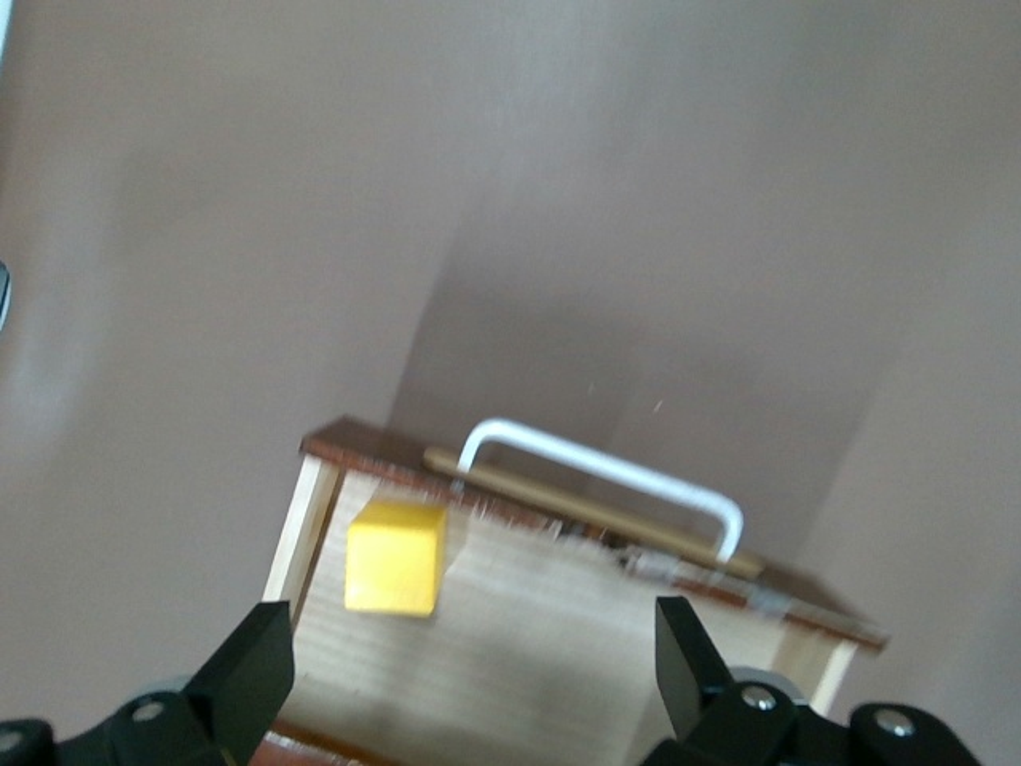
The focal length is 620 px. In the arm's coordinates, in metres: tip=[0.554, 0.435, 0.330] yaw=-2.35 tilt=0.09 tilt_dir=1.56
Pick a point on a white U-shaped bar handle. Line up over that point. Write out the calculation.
White U-shaped bar handle: pixel (508, 431)
Where the gripper would land: (513, 431)
Gap right in the picture: about -0.004 m
Gap up in the picture: about -0.001 m
Picture right, in the arm's axes = (cos(yaw), sin(yaw)) = (cos(-2.35), sin(-2.35)) = (-0.703, -0.711)
Picture up, in the arm's axes = (-sin(yaw), cos(yaw)) = (0.711, -0.703)
Move = gap right * picture right + gap up * picture up = -0.004 * (-0.703, -0.711) + (-0.001) * (0.711, -0.703) = (0.002, 0.004) m
Target = tip + move = (0.554, 0.435) + (0.002, 0.004) = (0.556, 0.439) m
Distance to move = sqrt(0.002^2 + 0.004^2) = 0.004 m
Lined up already (within 0.02 m)? 0.004 < 0.02, so yes
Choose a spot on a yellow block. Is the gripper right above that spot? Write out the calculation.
Yellow block: pixel (394, 538)
Where the gripper would land: (513, 431)
Gap right in the picture: about -0.066 m
Gap up in the picture: about -0.055 m
Picture right, in the arm's axes = (cos(yaw), sin(yaw)) = (cos(-2.35), sin(-2.35)) = (-0.703, -0.711)
Picture up, in the arm's axes = (-sin(yaw), cos(yaw)) = (0.711, -0.703)
Move = gap right * picture right + gap up * picture up = -0.066 * (-0.703, -0.711) + (-0.055) * (0.711, -0.703) = (0.007, 0.086) m
Target = tip + move = (0.554, 0.435) + (0.007, 0.086) = (0.561, 0.521) m
Distance to move = sqrt(0.007^2 + 0.086^2) = 0.086 m
Lined up (within 0.02 m)? 0.086 >= 0.02, so no
